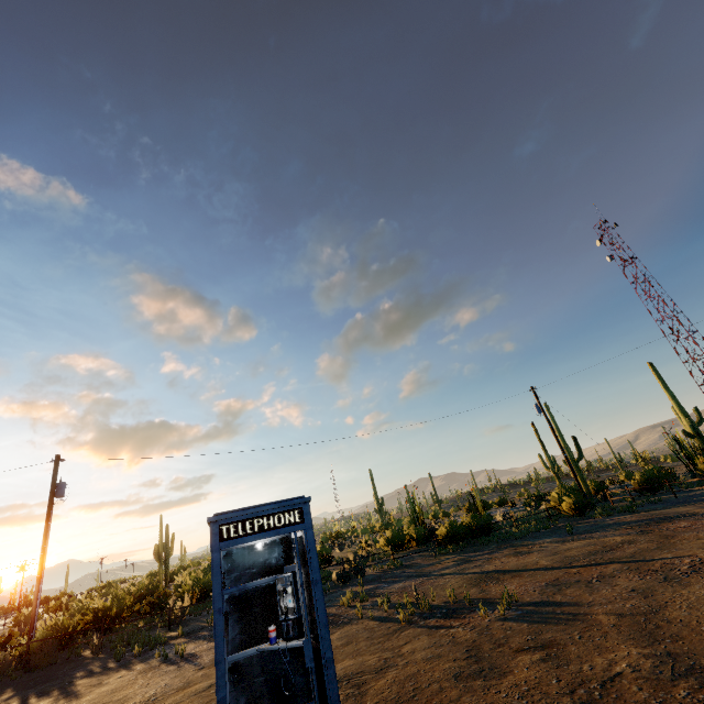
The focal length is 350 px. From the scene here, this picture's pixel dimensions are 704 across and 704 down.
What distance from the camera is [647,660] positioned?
4551 mm

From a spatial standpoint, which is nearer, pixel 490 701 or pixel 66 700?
pixel 490 701

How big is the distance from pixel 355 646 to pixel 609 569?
6675 millimetres

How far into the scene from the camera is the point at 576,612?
6.80 meters

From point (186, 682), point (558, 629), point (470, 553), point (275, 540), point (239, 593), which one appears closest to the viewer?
point (239, 593)

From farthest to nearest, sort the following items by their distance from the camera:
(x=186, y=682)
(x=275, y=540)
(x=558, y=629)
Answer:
(x=186, y=682) > (x=558, y=629) > (x=275, y=540)

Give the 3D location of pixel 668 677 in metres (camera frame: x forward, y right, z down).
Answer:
(4.15, 3.73, 3.83)

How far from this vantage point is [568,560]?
11039 mm

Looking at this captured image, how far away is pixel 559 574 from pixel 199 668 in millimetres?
9780

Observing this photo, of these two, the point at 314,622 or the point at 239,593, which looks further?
the point at 239,593

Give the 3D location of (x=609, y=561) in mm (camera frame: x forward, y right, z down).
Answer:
(9680, 7093, 5762)

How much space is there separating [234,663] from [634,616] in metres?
6.55

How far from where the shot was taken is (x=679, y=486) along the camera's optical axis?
24219 mm

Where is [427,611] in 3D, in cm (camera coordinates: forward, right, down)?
(903, 193, 665)

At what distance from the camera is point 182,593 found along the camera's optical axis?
19.9 metres

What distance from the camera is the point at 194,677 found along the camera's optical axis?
829 centimetres

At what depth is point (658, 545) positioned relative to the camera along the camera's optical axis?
10.4 metres

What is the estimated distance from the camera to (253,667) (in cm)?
370

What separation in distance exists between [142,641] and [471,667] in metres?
12.5

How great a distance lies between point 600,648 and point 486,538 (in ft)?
50.4

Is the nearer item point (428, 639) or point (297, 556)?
point (297, 556)

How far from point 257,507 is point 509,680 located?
455 cm

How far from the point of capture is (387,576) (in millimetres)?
15688
